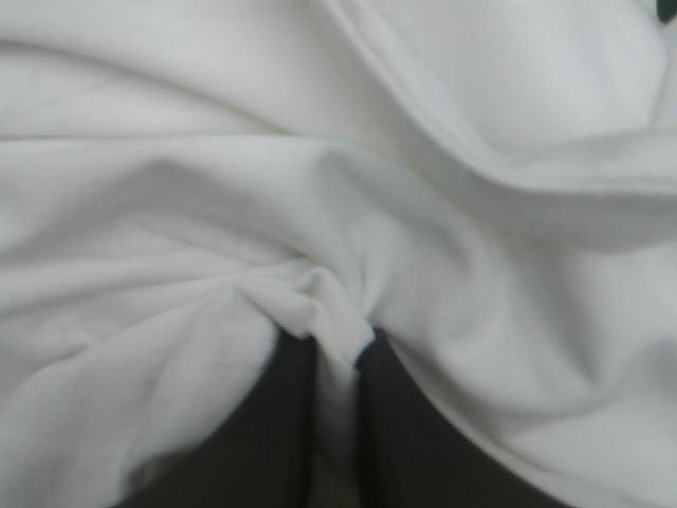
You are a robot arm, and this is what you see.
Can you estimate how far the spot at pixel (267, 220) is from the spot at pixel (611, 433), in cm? Approximately 8.1cm
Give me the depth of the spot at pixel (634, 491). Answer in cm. Approximately 10.6cm
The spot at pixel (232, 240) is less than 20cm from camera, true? Yes
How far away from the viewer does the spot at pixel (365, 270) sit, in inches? Approximately 4.0in
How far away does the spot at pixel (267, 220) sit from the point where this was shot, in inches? Approximately 3.8in
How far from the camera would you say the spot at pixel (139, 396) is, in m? Approximately 0.098m
